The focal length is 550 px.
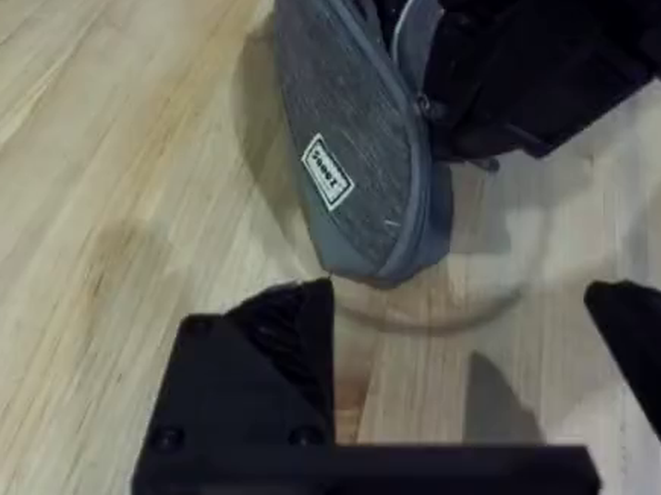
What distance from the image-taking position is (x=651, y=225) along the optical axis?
365 millimetres

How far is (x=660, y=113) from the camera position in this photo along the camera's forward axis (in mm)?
421

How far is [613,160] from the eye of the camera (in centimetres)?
38.8

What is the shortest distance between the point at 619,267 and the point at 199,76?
0.957 feet

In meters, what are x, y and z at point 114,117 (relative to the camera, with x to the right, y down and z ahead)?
(-0.129, -0.077, 0.332)

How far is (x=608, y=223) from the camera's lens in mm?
359

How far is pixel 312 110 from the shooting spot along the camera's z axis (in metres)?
0.297

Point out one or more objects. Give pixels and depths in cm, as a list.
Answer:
- bag (356, 140): 27.4 cm

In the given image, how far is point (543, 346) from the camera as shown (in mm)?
308

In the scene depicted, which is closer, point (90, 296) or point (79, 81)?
point (90, 296)

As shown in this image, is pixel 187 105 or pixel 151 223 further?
pixel 187 105

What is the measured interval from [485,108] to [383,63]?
2.58 inches

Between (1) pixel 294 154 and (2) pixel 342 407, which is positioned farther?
(1) pixel 294 154

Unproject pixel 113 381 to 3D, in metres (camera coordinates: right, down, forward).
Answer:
(-0.102, 0.063, 0.260)

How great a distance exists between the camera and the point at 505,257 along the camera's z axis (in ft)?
1.091

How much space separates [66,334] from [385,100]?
18.9 cm

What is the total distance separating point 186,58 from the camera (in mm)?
364
